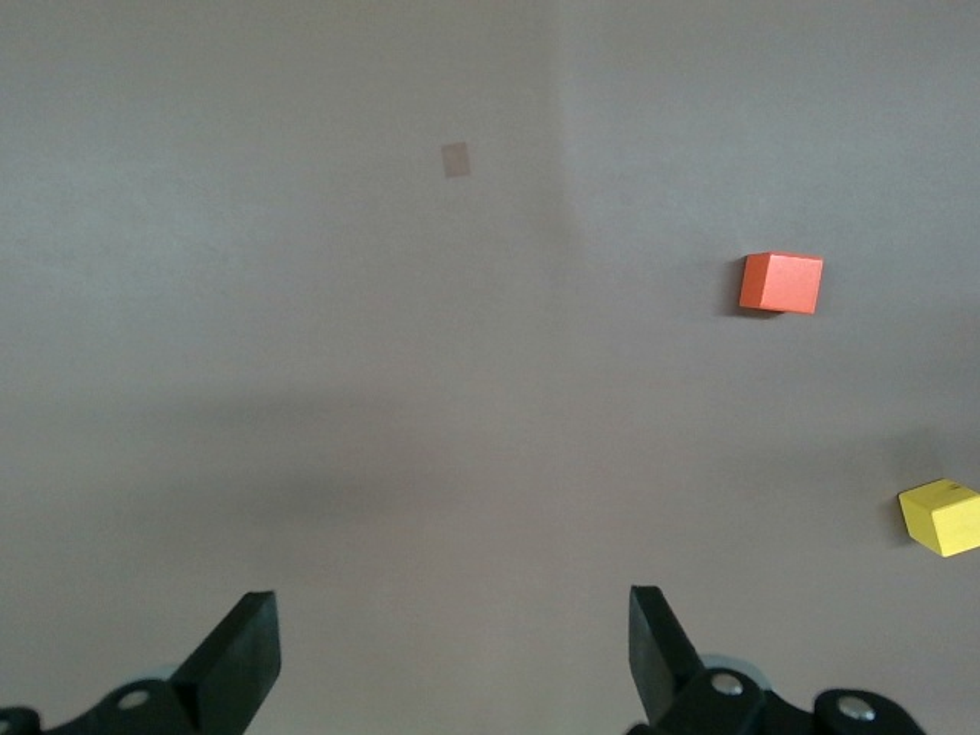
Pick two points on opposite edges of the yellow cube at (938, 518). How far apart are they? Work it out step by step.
Real span ≈ 7.2 cm
Endpoints: (938, 480), (938, 553)
Span in pixels = 553 − 480 = 73 px
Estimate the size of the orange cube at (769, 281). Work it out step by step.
Real span ≈ 6.5 cm
Endpoints: (742, 279), (819, 286)
Span in pixels = √((819 − 742)² + (286 − 279)²) = 77 px
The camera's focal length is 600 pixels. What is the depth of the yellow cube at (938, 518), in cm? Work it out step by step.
Distance = focal length × real span / span in pixels = 600 × 7.2 / 73 = 59.2 cm
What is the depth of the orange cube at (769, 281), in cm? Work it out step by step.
Distance = focal length × real span / span in pixels = 600 × 6.5 / 77 = 50.6 cm
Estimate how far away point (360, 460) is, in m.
0.585
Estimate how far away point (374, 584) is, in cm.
60.5
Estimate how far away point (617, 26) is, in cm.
52.5
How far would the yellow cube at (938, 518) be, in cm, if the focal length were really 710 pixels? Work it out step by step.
Distance = focal length × real span / span in pixels = 710 × 7.2 / 73 = 70.0 cm
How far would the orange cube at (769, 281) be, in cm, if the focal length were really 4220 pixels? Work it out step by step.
Distance = focal length × real span / span in pixels = 4220 × 6.5 / 77 = 356.2 cm
